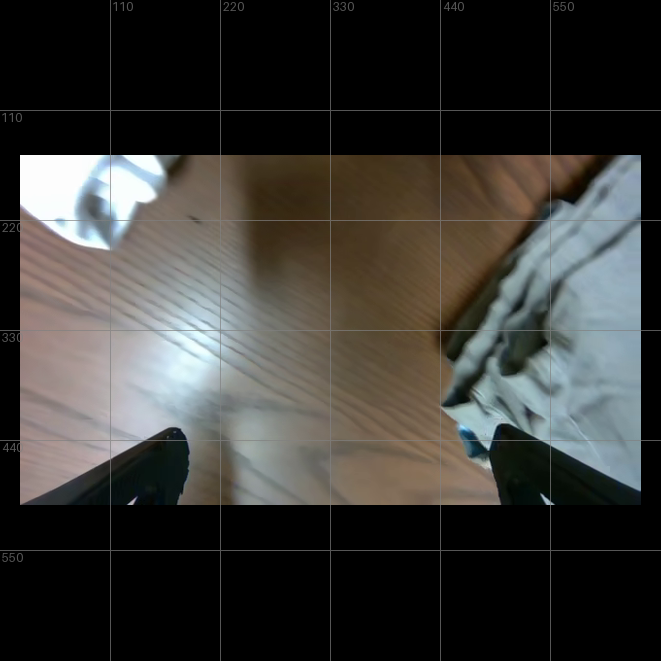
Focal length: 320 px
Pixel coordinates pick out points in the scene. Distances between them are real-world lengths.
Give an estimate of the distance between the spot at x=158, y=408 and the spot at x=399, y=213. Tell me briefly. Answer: Around 0.20m, point to point.
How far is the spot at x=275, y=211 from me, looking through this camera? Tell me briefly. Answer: Roughly 0.18m from the viewpoint.
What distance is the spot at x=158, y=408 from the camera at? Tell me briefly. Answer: Approximately 0.21m.
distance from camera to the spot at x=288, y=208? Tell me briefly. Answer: 0.18m or so.
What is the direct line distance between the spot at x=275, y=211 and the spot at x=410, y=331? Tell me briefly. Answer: Just about 0.12m.
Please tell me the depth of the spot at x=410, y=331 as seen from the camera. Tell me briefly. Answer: Close to 0.22m.
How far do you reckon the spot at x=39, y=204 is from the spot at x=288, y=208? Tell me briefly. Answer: Estimated: 0.11m.
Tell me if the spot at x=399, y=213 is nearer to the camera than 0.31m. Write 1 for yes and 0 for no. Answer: 1
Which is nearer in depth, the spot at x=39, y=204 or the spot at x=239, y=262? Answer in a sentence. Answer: It's the spot at x=39, y=204.
